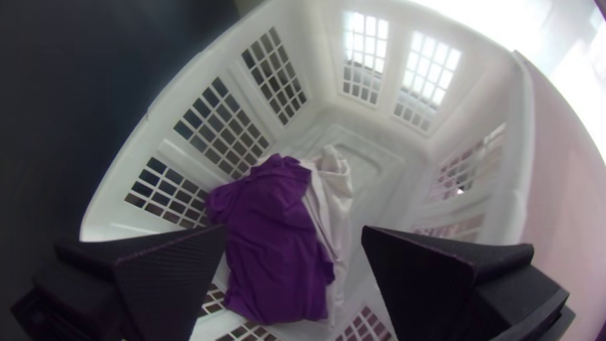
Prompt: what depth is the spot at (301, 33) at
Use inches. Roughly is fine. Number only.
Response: 15

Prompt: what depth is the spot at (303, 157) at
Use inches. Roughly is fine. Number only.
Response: 18

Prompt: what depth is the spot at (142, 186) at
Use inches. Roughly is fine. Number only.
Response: 10

